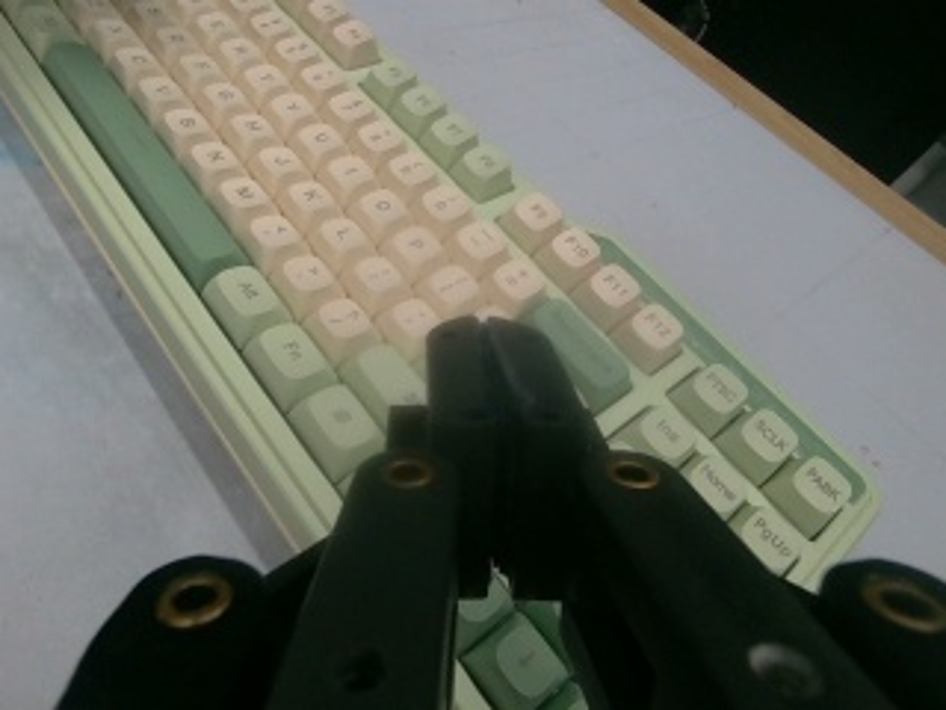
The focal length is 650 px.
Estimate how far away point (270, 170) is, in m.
0.21
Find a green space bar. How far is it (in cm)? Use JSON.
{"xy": [199, 244], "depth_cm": 18.7}
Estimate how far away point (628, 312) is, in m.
0.21
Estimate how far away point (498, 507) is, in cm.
8.4
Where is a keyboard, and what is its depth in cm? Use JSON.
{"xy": [308, 211], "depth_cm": 20.3}
